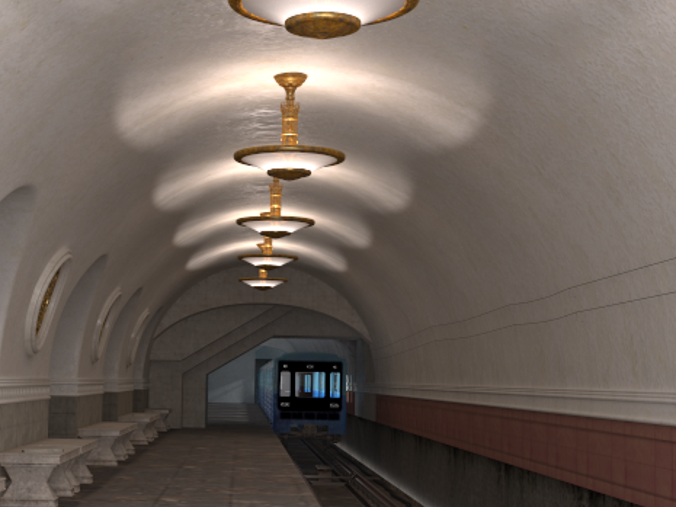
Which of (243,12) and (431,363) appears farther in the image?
(431,363)

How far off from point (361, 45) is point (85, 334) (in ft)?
29.1

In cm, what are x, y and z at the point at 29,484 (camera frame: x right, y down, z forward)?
(-293, 220, 1200)

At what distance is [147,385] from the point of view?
31255 mm

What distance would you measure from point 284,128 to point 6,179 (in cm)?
284

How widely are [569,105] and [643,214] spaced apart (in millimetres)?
985

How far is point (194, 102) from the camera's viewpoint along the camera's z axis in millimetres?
12069

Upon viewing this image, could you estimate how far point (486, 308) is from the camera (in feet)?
54.4

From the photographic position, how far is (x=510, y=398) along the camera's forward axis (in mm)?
15847

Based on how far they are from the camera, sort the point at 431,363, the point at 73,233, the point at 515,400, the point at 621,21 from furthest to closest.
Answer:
the point at 431,363 → the point at 515,400 → the point at 73,233 → the point at 621,21

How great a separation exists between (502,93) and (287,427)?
28444 millimetres

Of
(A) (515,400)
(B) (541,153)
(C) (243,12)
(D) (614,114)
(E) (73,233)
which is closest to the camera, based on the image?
(C) (243,12)

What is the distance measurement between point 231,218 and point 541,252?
30.6 ft

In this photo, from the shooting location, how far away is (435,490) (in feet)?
73.7

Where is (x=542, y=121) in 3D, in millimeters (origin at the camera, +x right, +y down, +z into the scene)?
(1581, -1028, 10313)

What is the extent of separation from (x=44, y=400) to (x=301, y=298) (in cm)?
1618

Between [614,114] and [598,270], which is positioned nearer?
[614,114]

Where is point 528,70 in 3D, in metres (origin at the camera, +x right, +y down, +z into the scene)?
(1.36, -1.32, 9.57)

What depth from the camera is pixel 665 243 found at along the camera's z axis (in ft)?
31.6

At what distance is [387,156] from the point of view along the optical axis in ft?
47.8

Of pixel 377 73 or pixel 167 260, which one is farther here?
pixel 167 260

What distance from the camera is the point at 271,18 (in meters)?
6.87

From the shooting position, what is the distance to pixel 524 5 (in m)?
8.49
